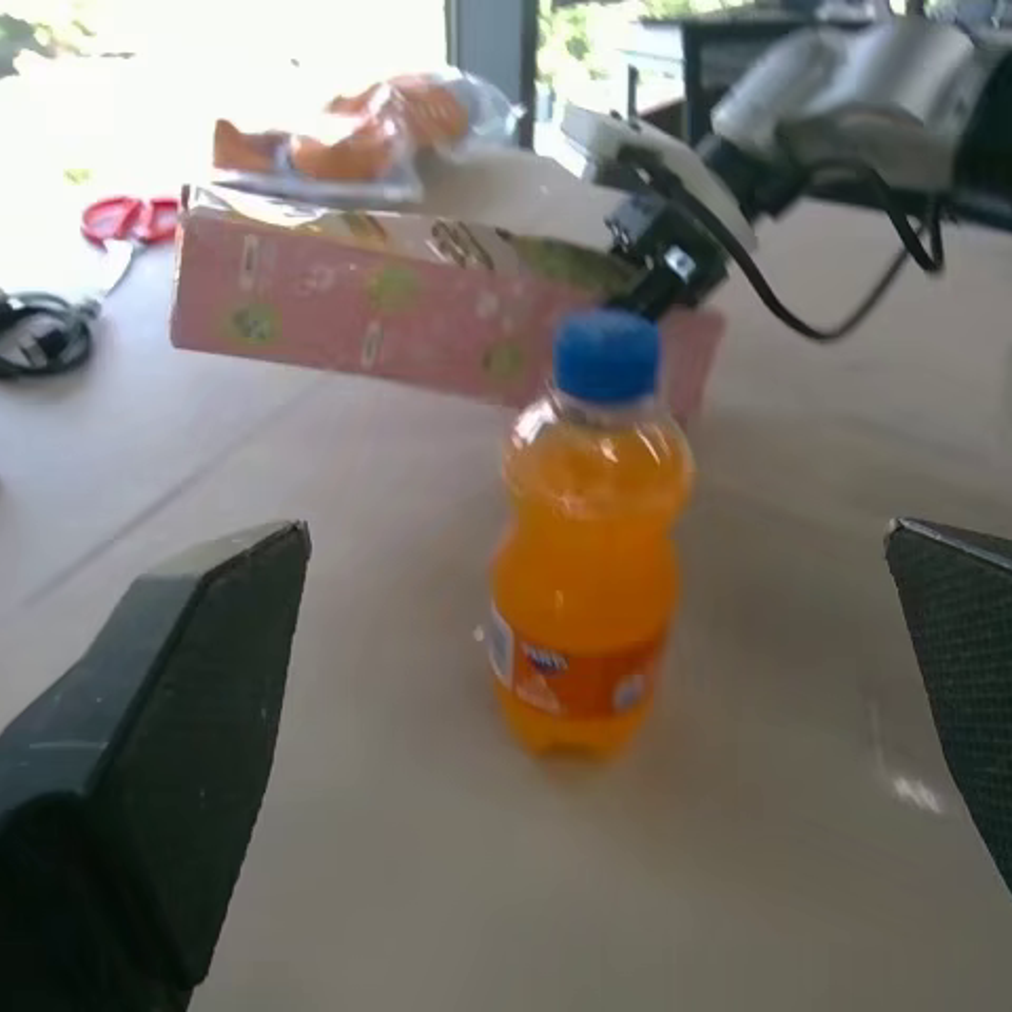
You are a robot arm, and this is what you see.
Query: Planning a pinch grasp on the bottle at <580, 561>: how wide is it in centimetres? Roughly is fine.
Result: roughly 5 cm
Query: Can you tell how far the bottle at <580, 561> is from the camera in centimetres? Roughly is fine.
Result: It's about 22 cm away.
